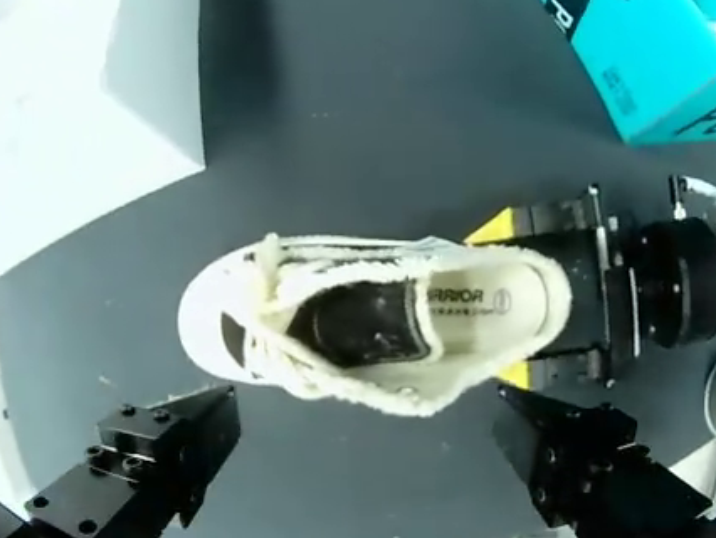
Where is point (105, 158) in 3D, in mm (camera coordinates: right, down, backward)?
(-180, -78, -197)

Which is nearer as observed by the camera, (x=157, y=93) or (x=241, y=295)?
(x=241, y=295)

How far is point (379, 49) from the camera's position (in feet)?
0.91

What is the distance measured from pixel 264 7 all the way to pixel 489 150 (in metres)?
0.28

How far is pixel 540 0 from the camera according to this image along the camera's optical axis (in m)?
0.27

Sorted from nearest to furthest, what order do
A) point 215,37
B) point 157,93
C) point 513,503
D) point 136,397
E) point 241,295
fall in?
point 241,295, point 157,93, point 513,503, point 136,397, point 215,37

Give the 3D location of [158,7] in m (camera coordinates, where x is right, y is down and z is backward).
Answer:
(-0.162, -0.211, -0.195)

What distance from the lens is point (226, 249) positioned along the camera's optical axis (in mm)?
270

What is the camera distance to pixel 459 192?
260 mm

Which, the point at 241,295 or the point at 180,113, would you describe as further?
the point at 180,113

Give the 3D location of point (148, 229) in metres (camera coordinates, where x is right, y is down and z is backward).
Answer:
(-0.186, -0.035, -0.276)

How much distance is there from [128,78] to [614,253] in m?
0.33

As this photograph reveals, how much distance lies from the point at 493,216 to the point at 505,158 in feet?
0.17

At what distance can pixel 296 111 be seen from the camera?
0.907ft

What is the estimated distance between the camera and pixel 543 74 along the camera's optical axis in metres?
0.27

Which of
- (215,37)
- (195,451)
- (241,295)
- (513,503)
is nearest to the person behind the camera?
(195,451)

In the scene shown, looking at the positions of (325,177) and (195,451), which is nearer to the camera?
(195,451)

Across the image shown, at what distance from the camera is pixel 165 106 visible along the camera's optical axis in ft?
0.69

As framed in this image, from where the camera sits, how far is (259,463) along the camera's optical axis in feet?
0.83

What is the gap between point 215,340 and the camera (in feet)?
0.66

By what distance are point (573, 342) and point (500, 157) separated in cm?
16.1

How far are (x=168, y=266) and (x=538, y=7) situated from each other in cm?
45.5

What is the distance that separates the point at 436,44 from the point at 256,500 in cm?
43.5
